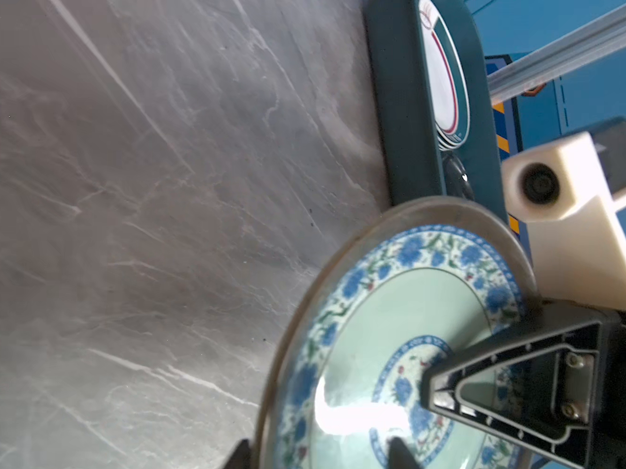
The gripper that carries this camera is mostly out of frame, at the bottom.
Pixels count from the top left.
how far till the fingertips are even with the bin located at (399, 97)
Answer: Estimated 33.3 cm.
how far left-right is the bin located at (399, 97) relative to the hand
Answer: 8.5 cm to the right.
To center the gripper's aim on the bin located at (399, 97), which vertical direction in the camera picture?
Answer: Up, in the image.
